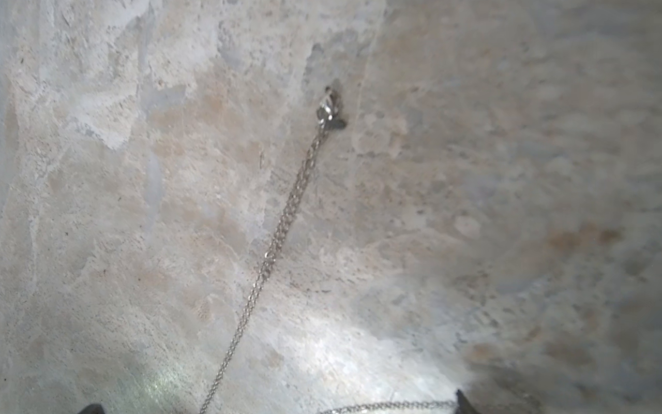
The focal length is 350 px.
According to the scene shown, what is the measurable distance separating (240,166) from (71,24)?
0.356 ft

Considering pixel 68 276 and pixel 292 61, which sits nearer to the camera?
pixel 292 61

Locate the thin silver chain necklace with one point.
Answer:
(275, 242)

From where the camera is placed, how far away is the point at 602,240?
0.088 metres

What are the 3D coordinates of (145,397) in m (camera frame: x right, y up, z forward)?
(-0.092, -0.088, 0.156)

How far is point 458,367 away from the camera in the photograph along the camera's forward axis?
102 millimetres

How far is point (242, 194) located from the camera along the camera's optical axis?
0.397ft

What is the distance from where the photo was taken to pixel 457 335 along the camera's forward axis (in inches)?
3.99

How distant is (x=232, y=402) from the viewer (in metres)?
0.135

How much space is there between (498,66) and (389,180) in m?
0.035

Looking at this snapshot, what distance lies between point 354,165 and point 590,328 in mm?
67

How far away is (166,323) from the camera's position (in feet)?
0.473

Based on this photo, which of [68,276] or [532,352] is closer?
[532,352]

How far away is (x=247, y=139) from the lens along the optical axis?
0.386ft

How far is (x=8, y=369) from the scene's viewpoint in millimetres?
213

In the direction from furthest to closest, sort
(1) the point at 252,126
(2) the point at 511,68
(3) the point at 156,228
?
(3) the point at 156,228 → (1) the point at 252,126 → (2) the point at 511,68

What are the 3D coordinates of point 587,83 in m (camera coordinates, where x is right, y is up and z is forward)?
(0.053, 0.024, 0.086)

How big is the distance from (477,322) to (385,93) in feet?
0.204
